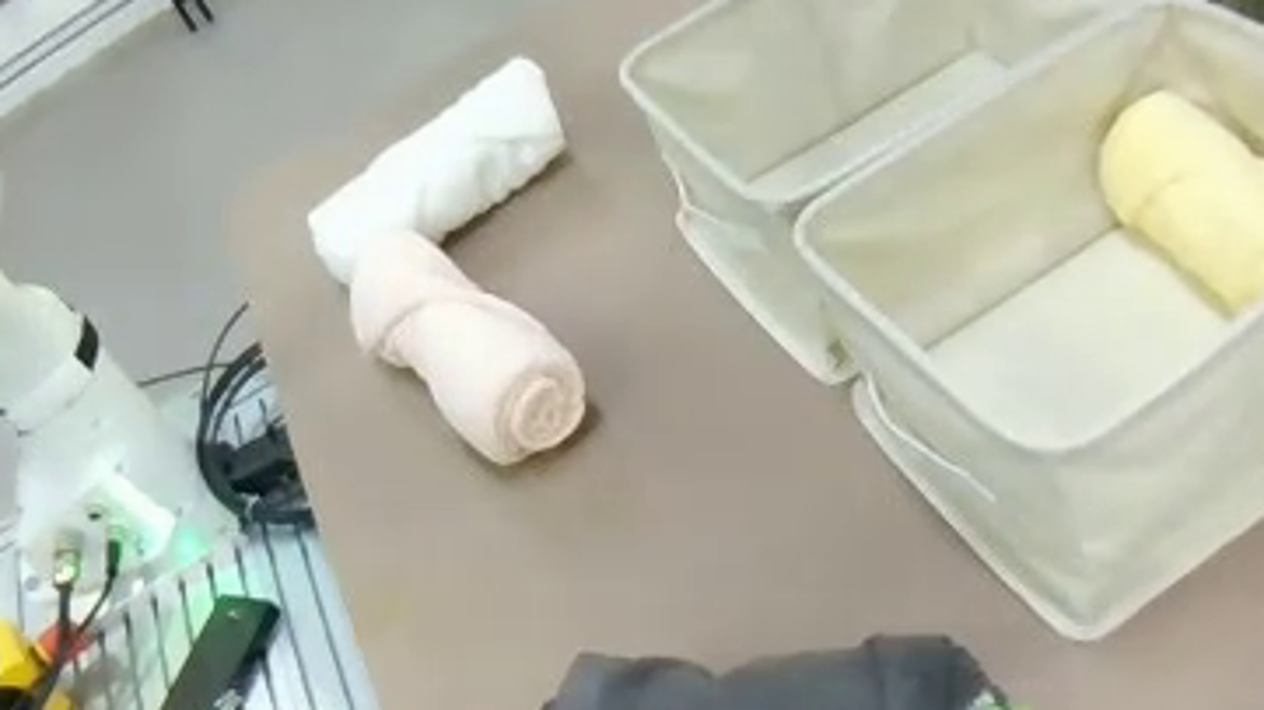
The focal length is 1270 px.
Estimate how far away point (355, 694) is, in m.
0.913
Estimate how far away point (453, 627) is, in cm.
72.6
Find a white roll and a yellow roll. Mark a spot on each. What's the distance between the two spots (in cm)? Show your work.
White roll: at (495, 138), depth ≈ 95.0 cm
Yellow roll: at (1188, 190), depth ≈ 63.1 cm
Gap across the image ≈ 40.4 cm
Depth gap = 95.0 - 63.1 = 31.9 cm
Straight-line distance = sqrt(gap across the image^2 + depth gap^2) = sqrt(40.4^2 + 31.9^2) = 51.5 cm
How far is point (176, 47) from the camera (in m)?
4.001
